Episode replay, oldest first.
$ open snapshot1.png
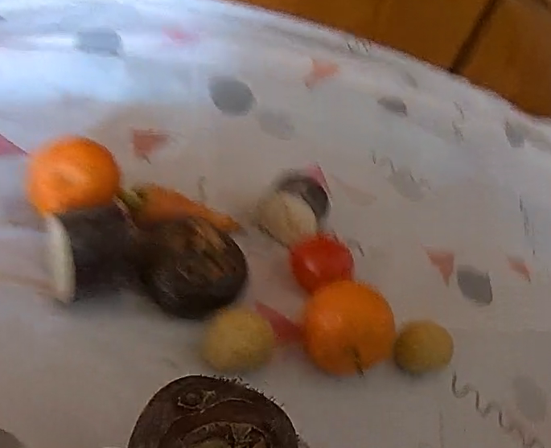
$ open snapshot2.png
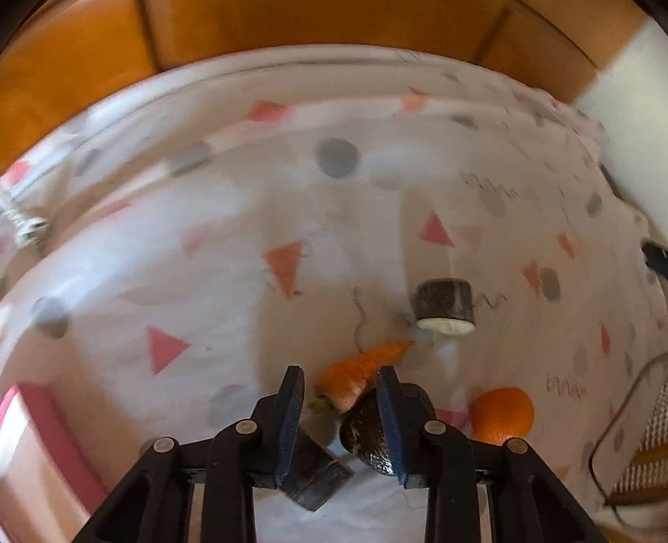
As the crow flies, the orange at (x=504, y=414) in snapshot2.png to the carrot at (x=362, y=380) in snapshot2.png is 8.0 centimeters.
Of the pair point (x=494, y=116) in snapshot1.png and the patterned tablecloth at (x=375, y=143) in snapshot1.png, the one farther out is point (x=494, y=116) in snapshot1.png.
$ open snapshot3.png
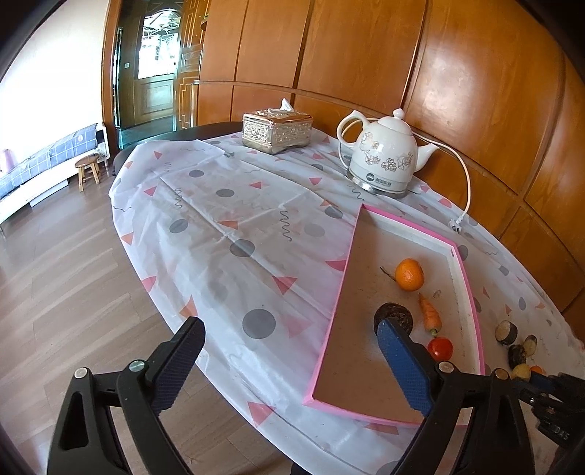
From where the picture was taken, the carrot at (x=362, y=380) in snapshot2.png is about 12.1 centimeters away.
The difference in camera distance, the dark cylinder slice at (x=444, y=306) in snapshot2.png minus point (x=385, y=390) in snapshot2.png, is 4.3 centimeters.
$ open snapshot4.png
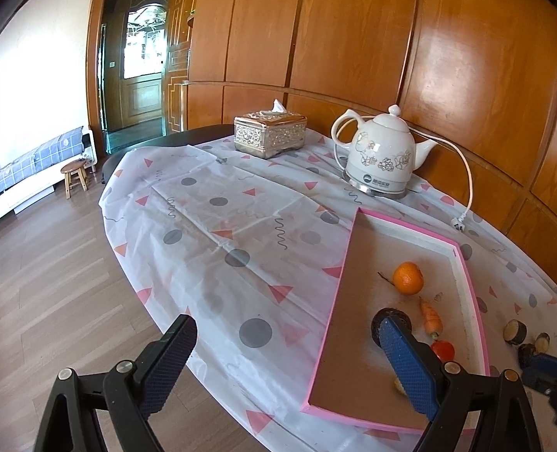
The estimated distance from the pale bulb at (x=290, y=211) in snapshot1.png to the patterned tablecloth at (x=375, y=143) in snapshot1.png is 15.7 centimeters.
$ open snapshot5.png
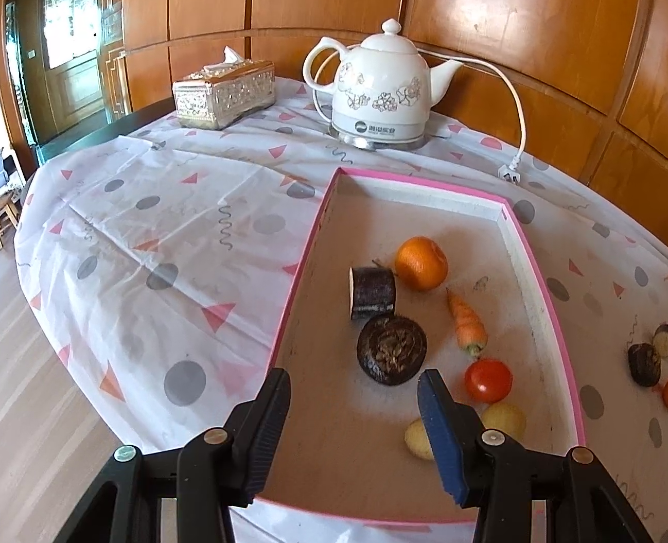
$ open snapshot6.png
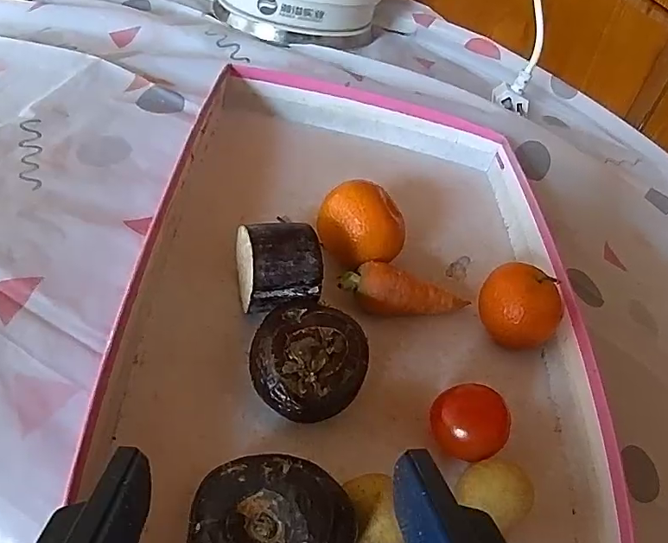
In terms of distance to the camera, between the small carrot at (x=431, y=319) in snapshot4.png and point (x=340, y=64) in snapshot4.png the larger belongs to point (x=340, y=64) in snapshot4.png.
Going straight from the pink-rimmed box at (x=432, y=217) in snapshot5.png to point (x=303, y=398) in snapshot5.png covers 22.4 centimeters.
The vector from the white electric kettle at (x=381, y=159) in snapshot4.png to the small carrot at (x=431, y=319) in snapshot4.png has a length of 32.7 centimeters.
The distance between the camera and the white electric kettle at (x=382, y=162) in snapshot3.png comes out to 40.9 centimeters.
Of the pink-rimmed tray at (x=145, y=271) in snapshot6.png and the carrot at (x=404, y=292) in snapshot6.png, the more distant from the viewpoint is the carrot.
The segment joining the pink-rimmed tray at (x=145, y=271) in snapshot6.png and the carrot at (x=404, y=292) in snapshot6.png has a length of 10.5 centimeters.
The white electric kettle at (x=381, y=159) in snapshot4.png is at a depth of 43.2 centimeters.
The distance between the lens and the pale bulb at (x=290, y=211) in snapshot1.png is 24.3 centimeters.
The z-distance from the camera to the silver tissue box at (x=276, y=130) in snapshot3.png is 48.8 centimeters.
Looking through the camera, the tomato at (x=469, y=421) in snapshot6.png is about 18.1 centimeters away.
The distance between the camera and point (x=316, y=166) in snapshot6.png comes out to 29.7 centimeters.
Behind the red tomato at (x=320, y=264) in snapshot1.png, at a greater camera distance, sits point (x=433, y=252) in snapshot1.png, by 7.6 centimeters.
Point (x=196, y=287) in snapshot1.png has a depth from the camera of 18.7 centimeters.
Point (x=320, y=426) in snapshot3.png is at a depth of 14.9 centimeters.
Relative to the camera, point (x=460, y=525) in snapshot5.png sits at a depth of 12.1 centimeters.
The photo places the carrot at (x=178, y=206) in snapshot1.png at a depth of 21.6 centimeters.
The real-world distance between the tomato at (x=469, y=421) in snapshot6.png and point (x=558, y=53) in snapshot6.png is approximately 46.2 centimeters.
